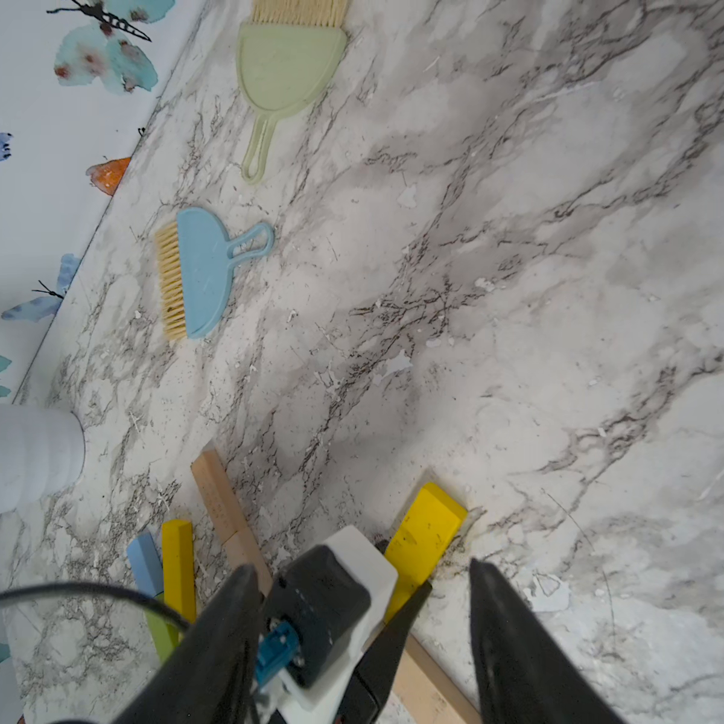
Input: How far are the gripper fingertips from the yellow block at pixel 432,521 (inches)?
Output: 6.6 inches
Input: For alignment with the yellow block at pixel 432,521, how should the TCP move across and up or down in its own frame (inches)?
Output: 1.9 inches right / 4.2 inches down
